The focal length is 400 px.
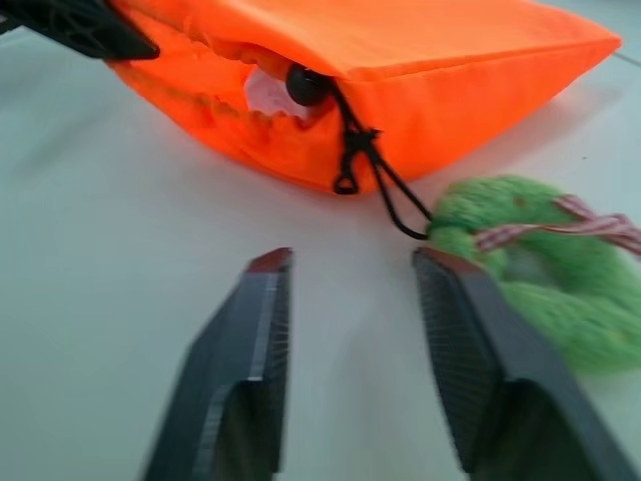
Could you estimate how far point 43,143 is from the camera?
0.199 m

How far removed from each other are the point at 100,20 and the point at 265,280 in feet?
0.518

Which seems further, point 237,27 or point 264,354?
point 237,27

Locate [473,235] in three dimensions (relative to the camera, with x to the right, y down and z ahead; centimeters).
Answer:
(5.2, -0.1, 13.0)

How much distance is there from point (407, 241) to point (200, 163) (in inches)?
3.99

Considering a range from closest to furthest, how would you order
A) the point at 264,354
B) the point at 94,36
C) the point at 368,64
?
the point at 264,354
the point at 368,64
the point at 94,36

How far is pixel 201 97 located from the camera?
169mm

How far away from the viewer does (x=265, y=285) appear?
0.243 ft

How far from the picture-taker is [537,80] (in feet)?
0.540

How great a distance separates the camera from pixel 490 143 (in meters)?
0.184

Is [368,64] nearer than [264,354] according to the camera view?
No

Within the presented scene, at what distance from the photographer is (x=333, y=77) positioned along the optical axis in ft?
0.393

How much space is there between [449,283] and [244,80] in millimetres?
125

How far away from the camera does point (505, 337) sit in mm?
60

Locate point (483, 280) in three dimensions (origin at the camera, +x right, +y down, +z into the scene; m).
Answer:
(0.031, 0.007, 0.072)

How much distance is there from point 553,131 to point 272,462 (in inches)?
7.56

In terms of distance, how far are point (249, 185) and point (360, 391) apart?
111 mm

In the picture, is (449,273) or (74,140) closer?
(449,273)

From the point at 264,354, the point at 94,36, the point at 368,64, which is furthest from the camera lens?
the point at 94,36

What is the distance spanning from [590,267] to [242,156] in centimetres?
13.7

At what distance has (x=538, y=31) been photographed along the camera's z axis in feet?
0.550

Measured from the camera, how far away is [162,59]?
177mm

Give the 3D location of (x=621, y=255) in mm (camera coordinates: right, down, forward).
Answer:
(99, 5, 127)
